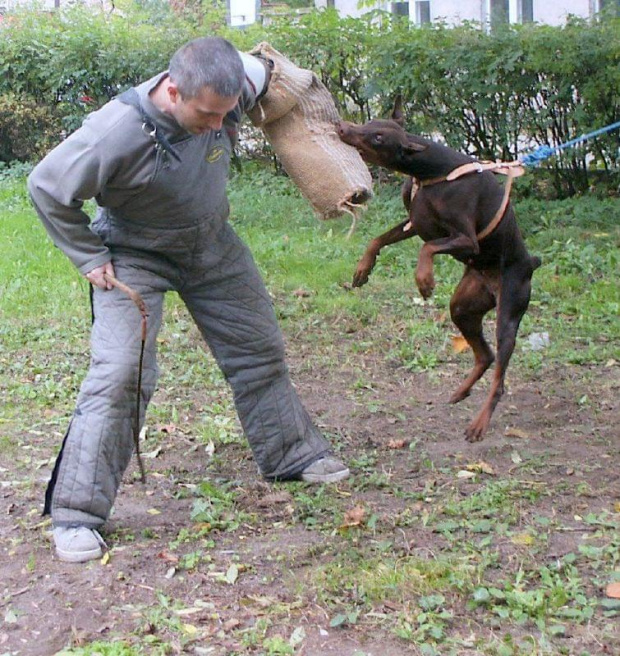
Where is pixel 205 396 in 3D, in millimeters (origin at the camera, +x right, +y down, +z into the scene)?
(-669, 439, 6723)

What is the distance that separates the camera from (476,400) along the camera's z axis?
21.5ft

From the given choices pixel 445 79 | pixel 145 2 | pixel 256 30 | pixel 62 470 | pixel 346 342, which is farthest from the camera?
pixel 145 2

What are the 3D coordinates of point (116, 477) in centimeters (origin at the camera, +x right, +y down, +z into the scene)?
(-84, 65, 455)

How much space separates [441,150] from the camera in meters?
5.22

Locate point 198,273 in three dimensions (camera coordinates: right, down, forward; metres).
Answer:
(-0.51, -0.25, 4.81)

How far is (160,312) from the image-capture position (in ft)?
15.2

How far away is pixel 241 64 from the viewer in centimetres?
411

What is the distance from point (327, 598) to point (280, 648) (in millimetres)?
403

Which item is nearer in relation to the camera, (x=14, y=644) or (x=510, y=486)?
(x=14, y=644)

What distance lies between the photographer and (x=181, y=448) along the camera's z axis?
5887 mm

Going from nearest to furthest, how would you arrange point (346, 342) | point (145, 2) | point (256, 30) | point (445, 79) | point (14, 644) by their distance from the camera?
1. point (14, 644)
2. point (346, 342)
3. point (445, 79)
4. point (256, 30)
5. point (145, 2)

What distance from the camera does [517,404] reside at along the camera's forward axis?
642cm

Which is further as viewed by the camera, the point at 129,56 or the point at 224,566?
the point at 129,56

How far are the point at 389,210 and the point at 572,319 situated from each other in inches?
135

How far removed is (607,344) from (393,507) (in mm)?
3158

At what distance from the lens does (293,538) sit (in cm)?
460

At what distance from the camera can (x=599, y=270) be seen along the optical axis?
892 centimetres

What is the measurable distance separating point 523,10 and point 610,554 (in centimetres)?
1646

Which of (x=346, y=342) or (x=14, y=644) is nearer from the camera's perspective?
(x=14, y=644)

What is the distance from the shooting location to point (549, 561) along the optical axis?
4.24 metres

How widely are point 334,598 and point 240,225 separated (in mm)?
7433

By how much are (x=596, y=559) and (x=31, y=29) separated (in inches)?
546
